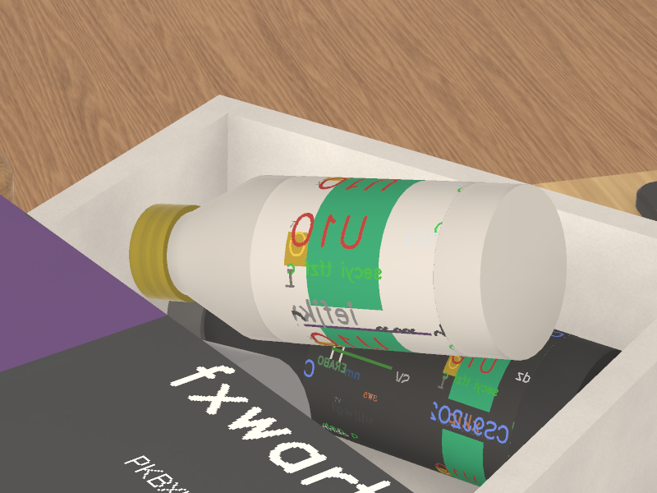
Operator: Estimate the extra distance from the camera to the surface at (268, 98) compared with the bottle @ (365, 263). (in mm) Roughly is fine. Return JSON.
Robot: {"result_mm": 2383}
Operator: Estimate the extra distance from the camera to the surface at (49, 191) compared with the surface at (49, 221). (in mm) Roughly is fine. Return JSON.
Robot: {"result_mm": 2090}
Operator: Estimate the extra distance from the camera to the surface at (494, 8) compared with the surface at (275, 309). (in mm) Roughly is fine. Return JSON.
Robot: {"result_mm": 2626}
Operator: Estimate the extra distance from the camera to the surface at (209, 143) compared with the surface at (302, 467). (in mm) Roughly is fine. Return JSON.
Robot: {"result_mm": 449}
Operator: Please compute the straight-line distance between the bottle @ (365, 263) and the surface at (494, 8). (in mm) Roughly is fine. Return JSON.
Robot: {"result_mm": 2676}
